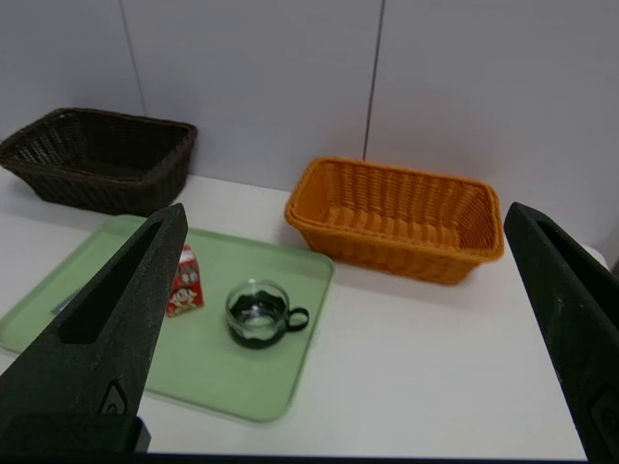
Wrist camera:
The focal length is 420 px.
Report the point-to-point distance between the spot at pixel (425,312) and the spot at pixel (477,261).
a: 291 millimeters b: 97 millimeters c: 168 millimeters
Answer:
b
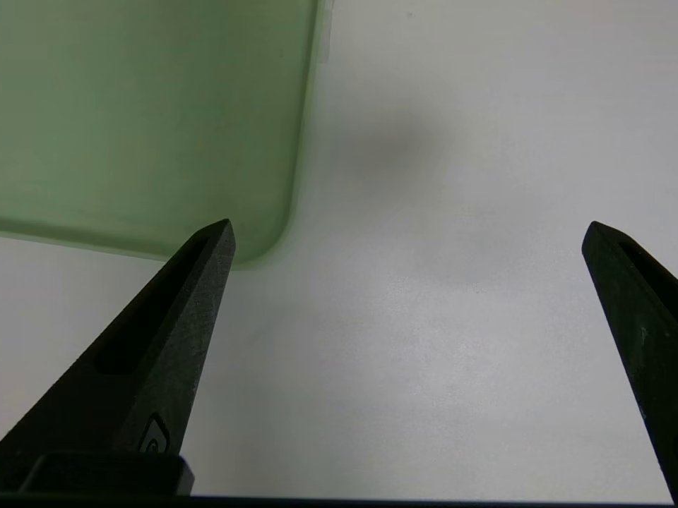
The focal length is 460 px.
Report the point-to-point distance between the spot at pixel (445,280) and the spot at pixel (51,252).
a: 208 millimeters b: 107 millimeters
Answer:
a
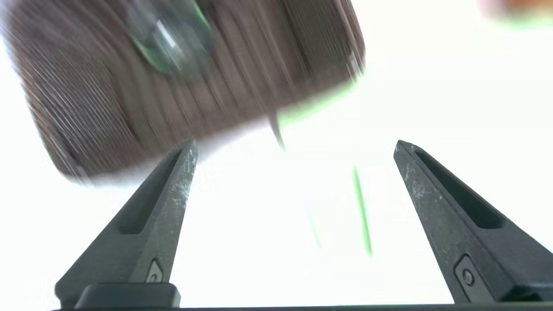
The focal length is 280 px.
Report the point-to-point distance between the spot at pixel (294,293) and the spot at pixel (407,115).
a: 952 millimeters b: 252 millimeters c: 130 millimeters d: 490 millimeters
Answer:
b
